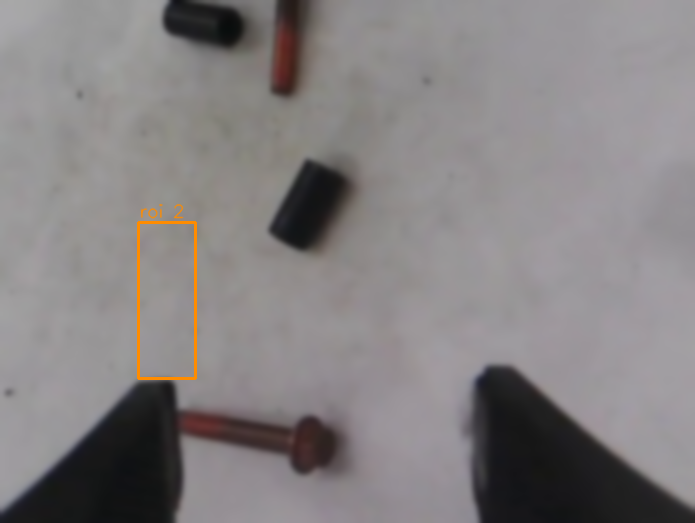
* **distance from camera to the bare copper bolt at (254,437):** 28.8 centimeters.
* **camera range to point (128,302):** 33.8 centimeters.
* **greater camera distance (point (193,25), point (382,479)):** Point (193,25).
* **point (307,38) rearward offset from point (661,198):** 6.8 centimeters.
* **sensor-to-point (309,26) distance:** 31.2 centimeters.
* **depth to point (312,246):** 29.9 centimeters.
